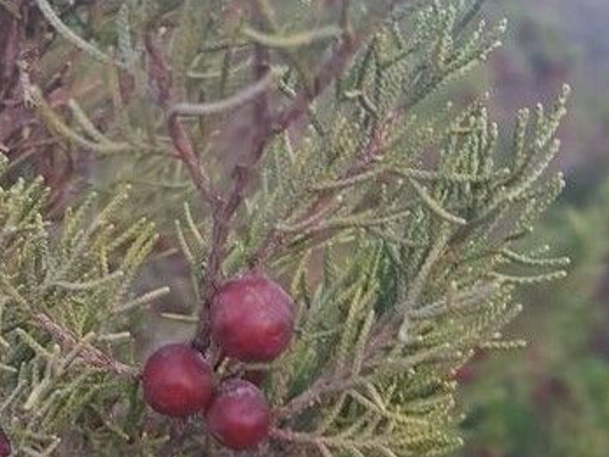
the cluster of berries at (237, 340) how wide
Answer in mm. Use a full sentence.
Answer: The cluster of berries at (237, 340) measures 20 mm across.
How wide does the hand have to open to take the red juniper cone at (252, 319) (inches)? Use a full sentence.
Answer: Measured across, the red juniper cone at (252, 319) comes to 0.4 in.
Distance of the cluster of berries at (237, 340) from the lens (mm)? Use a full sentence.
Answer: From the lens, the cluster of berries at (237, 340) is about 219 mm away.
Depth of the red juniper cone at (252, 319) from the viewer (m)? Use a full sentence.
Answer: The distance from the camera to the red juniper cone at (252, 319) is 0.219 m.
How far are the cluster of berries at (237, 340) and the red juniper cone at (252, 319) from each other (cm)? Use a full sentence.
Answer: Taking depth into account, the cluster of berries at (237, 340) and the red juniper cone at (252, 319) are 0.3 cm apart.
